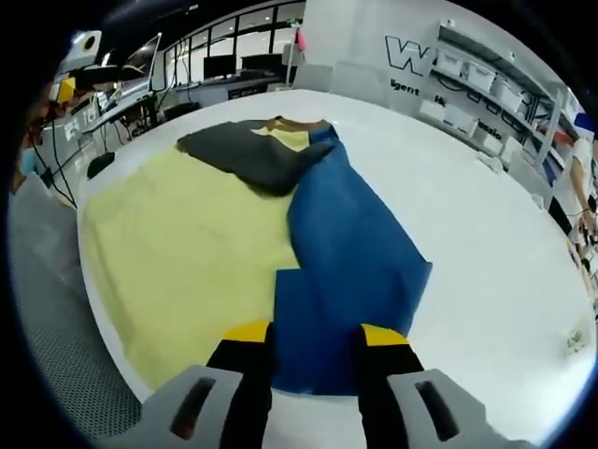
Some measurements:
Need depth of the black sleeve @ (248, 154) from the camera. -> Close to 26.3 centimetres.
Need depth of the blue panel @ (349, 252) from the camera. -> Close to 16.5 centimetres.
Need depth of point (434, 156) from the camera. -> Close to 39.5 centimetres.
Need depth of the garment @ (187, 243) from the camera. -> Close to 15.4 centimetres.
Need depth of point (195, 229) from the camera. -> Close to 16.6 centimetres.
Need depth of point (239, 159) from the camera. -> Close to 25.2 centimetres.
